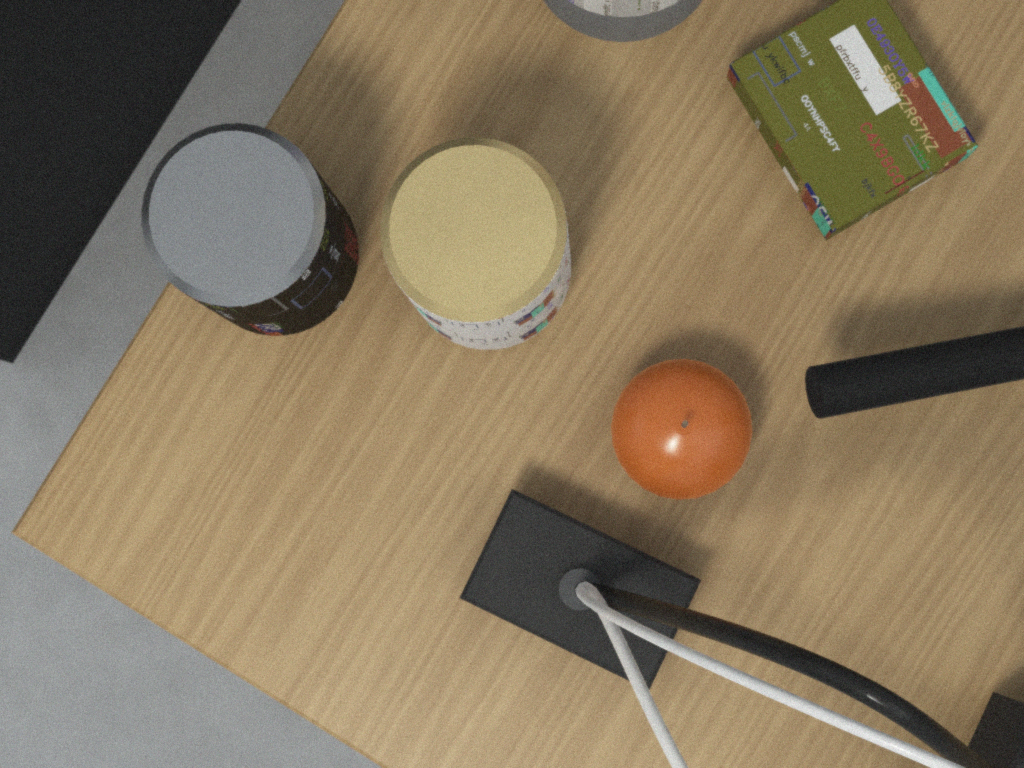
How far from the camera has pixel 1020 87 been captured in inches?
32.49

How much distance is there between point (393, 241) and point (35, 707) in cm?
114.1

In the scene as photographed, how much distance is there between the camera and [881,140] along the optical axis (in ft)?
2.624

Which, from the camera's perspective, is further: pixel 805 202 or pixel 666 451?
pixel 805 202

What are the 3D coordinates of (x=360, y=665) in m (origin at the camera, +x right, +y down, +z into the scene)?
(-0.068, 0.125, 0.816)

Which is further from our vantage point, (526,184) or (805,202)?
(805,202)

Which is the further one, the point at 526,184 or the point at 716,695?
the point at 716,695

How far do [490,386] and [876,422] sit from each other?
0.173 metres

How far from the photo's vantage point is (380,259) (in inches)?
32.76

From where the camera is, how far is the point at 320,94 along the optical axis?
840 millimetres

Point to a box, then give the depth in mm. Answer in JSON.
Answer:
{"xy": [850, 111], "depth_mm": 802}

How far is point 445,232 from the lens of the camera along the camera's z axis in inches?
28.35

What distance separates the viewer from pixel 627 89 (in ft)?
2.735

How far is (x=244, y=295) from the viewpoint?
722mm

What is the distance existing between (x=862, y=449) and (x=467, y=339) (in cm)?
18.4

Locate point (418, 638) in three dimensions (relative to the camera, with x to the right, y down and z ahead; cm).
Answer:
(-4.2, 11.3, 81.6)

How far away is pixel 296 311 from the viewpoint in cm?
77.5

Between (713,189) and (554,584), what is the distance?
0.636 feet
